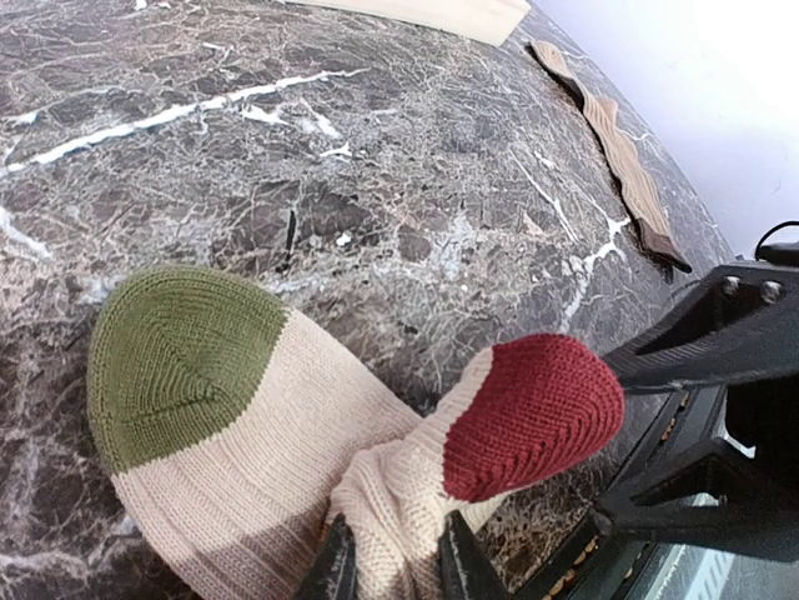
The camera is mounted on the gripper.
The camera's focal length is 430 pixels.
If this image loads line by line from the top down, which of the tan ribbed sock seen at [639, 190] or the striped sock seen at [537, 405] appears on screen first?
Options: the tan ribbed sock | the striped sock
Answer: the tan ribbed sock
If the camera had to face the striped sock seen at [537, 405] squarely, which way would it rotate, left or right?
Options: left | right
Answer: right
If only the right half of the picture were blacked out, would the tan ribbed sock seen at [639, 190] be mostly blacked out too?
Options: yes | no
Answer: yes
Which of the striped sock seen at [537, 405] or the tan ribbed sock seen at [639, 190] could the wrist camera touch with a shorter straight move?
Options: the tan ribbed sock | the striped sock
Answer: the striped sock
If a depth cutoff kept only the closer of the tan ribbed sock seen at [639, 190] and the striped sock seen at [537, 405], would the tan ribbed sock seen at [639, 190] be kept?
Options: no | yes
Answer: no
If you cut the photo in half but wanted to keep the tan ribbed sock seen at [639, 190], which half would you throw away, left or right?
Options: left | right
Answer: left
